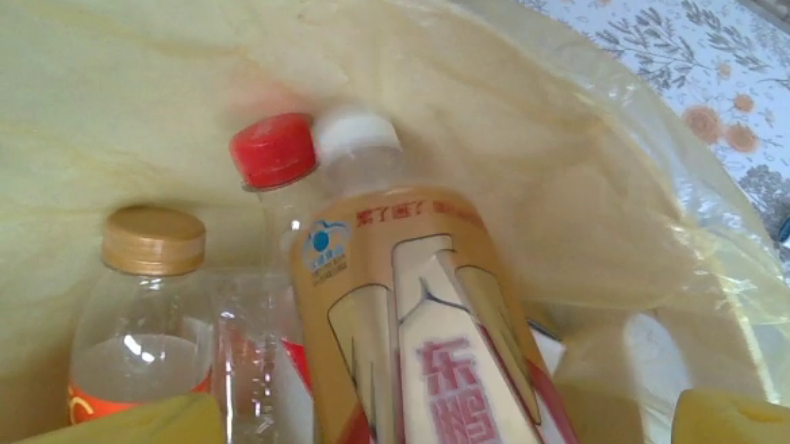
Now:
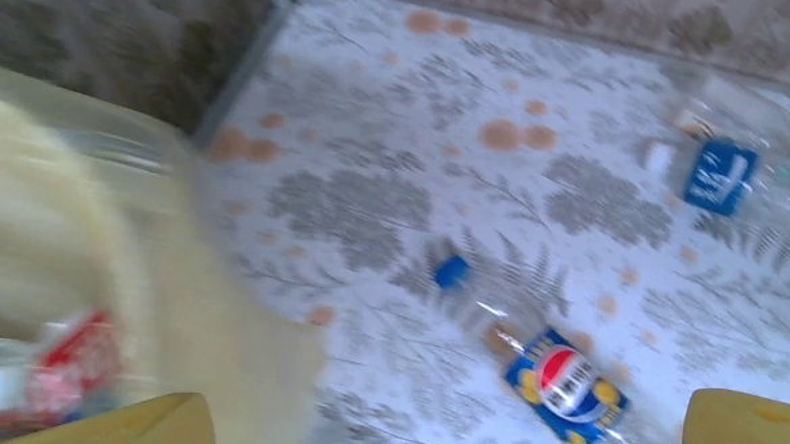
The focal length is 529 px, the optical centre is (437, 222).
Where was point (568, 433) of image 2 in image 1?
out of view
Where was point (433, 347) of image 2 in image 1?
hidden
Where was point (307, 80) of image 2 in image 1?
out of view
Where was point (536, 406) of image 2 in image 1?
hidden
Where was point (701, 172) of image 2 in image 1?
out of view
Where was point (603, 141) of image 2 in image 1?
out of view
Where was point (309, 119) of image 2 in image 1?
hidden
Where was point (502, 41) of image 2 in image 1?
[724, 13]
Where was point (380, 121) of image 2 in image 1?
hidden
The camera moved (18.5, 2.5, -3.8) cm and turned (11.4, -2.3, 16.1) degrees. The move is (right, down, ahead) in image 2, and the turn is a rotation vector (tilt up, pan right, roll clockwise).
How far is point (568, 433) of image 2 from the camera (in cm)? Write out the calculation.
Same point in image 1: out of view, so can't triangulate
Depth ~ 36.7 cm
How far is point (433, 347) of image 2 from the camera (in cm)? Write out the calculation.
Same point in image 1: hidden, so can't triangulate
Depth ~ 44.1 cm
